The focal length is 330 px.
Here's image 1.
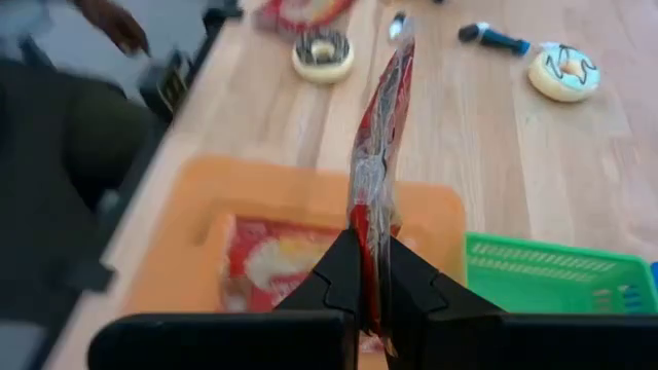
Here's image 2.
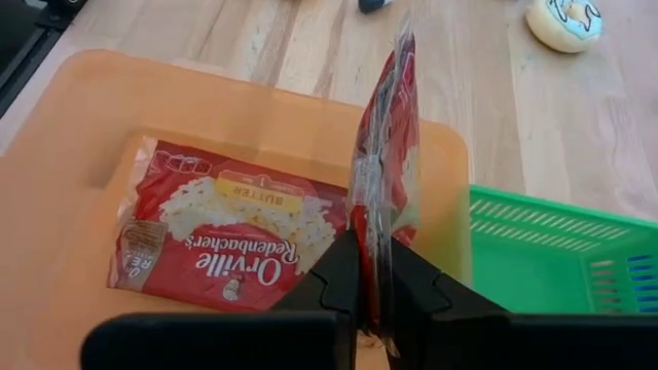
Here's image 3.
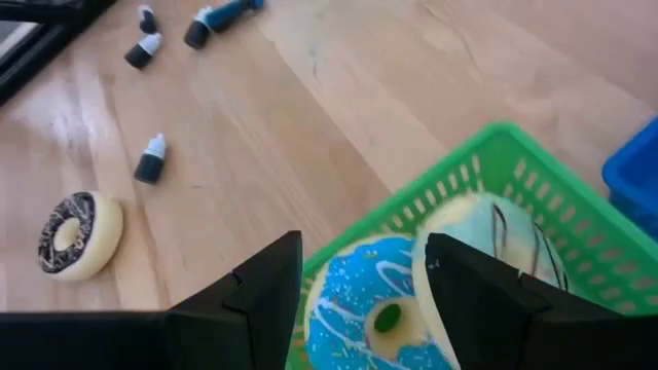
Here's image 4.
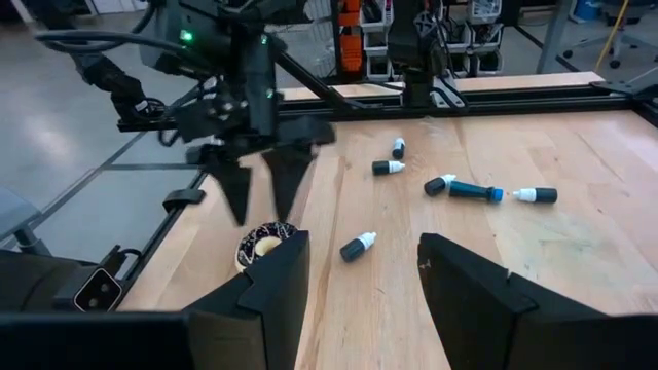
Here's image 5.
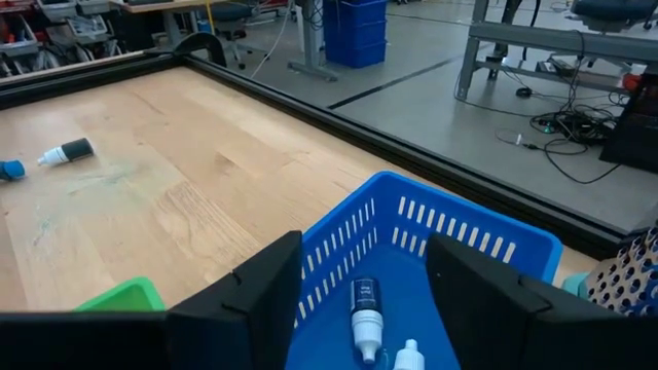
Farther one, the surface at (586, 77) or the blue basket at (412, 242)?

The surface at (586, 77).

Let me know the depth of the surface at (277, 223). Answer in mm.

275 mm.

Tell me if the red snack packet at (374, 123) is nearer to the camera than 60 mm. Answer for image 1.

No.

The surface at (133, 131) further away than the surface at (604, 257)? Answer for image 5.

Yes.

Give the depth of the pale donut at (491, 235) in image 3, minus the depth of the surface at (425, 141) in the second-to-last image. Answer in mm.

-427 mm.

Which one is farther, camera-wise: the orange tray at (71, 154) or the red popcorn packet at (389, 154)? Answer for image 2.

The orange tray.

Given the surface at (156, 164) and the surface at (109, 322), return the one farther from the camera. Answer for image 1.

The surface at (156, 164).

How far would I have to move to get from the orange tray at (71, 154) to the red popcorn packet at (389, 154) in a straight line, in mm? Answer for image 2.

214 mm.

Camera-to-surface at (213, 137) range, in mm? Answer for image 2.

255 mm.

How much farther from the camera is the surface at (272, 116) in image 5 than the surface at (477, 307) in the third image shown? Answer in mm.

365 mm.

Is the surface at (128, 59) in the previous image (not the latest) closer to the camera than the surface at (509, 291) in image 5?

No.

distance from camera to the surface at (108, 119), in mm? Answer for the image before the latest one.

2952 mm.

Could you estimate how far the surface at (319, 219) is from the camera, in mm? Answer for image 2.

206 mm.

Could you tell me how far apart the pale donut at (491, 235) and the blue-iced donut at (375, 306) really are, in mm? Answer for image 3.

58 mm.

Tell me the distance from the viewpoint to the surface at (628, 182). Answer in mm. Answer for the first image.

371 mm.

